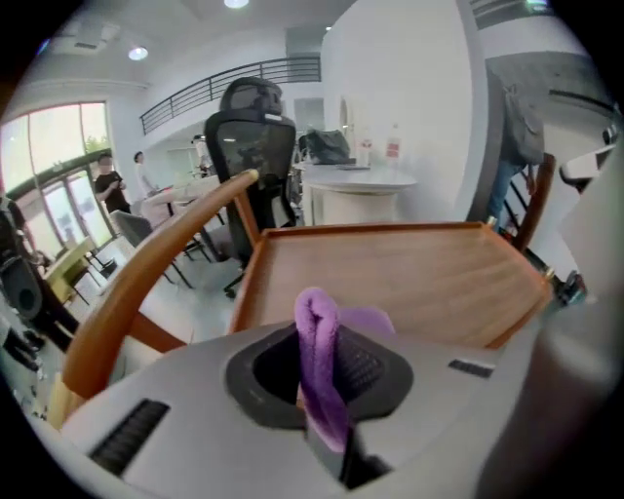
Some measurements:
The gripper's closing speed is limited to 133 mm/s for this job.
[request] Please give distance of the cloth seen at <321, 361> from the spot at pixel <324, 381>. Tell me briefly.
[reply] Around 17 mm.
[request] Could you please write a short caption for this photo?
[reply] A fisheye view of a bright room with a gripper in the foreground and people in the background.
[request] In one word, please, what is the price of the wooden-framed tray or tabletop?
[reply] Unknown
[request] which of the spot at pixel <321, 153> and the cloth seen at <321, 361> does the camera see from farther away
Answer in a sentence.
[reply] It's the spot at pixel <321, 153>.
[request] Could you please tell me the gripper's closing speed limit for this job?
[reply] 133 mm/s
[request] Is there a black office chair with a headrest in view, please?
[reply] Yes, there is.
